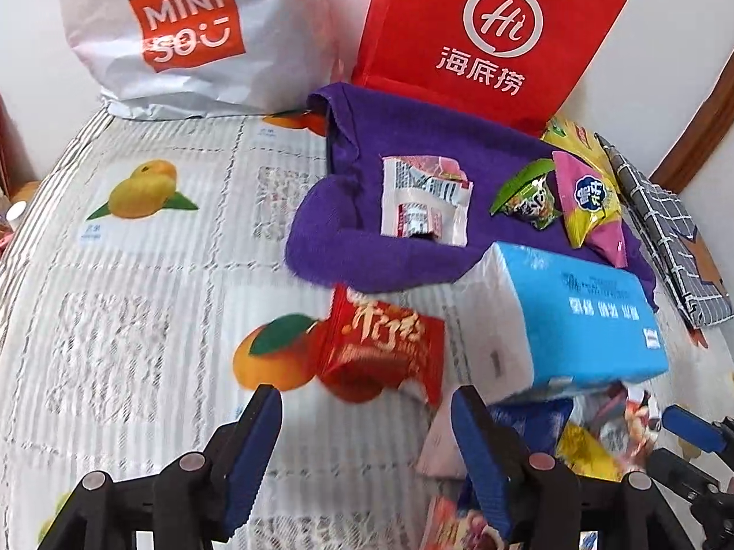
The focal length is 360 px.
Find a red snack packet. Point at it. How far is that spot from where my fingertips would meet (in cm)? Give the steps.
Where the fingertips would meet: at (366, 394), depth: about 13.1 cm
Red snack packet: at (390, 344), depth: about 18.4 cm
Forward = object depth - fingertip depth = 18.4 - 13.1 = 5.3 cm
Right of the fingertips: about 1.2 cm
Down from the fingertips: about -1.2 cm
Distance = sqrt(forward^2 + right^2 + down^2) = sqrt(5.3^2 + 1.2^2 + (-1.2)^2) = 5.6 cm
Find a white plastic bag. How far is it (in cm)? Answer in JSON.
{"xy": [194, 26], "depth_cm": 19.5}
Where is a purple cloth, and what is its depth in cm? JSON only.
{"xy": [335, 243], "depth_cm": 19.6}
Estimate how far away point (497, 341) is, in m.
0.19
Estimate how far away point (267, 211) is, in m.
0.24
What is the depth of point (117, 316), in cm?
16.9
